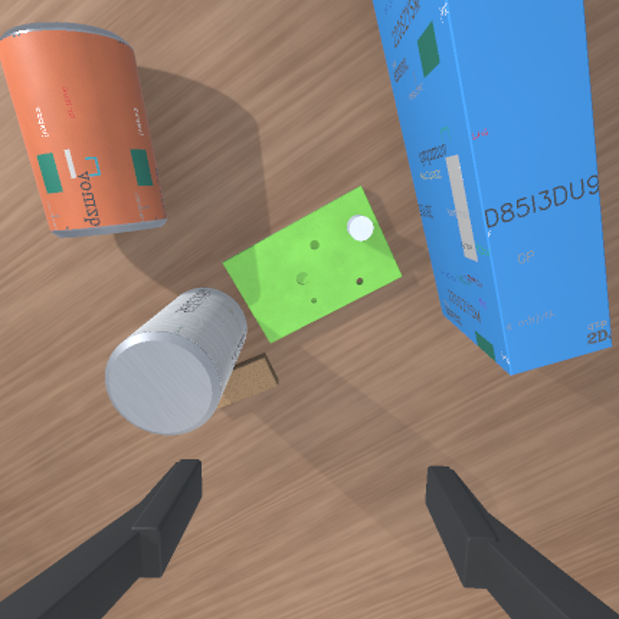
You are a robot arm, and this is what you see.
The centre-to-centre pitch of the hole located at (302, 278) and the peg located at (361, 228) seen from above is 0.057 m.
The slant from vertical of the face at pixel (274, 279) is 90°.
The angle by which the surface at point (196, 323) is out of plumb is 0°.
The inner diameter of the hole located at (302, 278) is 0.010 m.
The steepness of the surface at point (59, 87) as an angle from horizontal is 10°.
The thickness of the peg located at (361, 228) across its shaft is 0.017 m.
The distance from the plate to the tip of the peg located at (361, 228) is 0.020 m.
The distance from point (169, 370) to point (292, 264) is 0.136 m.
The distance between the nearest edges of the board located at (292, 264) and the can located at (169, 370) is 0.007 m.
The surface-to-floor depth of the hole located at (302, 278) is 0.004 m.
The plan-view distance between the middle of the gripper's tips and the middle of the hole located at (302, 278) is 0.036 m.
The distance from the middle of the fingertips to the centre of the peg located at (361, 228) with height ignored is 0.083 m.
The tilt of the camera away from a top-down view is 15°.
